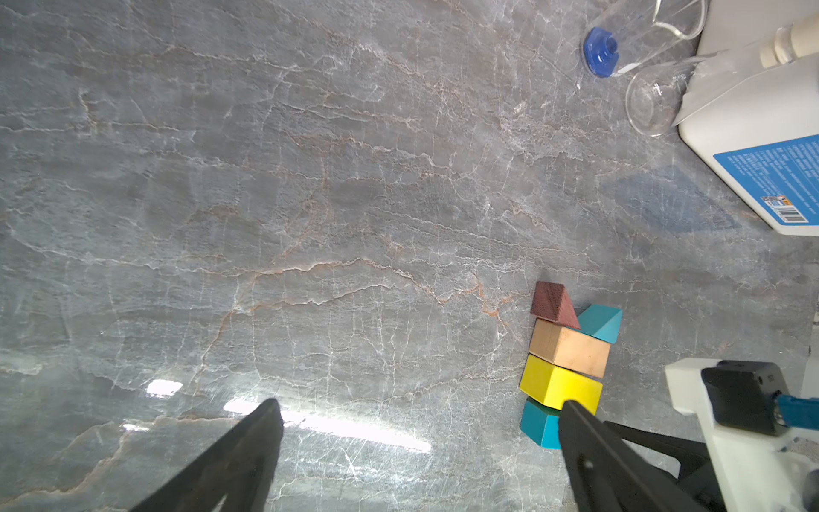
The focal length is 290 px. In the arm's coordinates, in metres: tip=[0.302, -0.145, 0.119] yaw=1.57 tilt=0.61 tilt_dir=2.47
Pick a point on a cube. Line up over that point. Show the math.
Cube: at (553, 385)
Going straight down, the gripper lands at: (353, 331)
Offset right in the picture ≈ 0.148 m
Offset up in the picture ≈ -0.047 m
Picture right, in the arm's axes = (cos(yaw), sin(yaw)) = (cos(1.57), sin(1.57)) = (0.001, 1.000)
Picture up, in the arm's axes = (-sin(yaw), cos(yaw)) = (-1.000, 0.001)
Move = offset right × picture right + offset up × picture up = 0.148 × (0.001, 1.000) + (-0.047) × (-1.000, 0.001) = (0.047, 0.148) m
Goal = tip + move = (0.302, -0.145) + (0.047, 0.148) = (0.349, 0.003) m
Distance to move = √(0.047² + 0.148²) = 0.155 m
Already lined up (within 0.02 m)? 0.155 ≥ 0.02, so no
